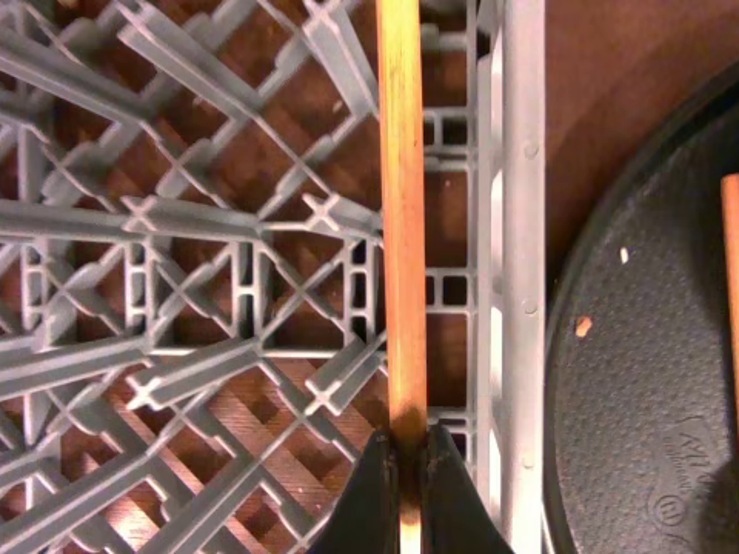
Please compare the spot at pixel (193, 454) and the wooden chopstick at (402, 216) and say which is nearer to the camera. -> the wooden chopstick at (402, 216)
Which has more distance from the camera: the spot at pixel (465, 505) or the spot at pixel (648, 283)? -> the spot at pixel (648, 283)
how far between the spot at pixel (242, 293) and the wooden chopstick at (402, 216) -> 15.7 cm
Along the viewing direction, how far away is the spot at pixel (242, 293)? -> 23.2 cm
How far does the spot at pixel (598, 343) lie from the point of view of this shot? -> 21.7 cm
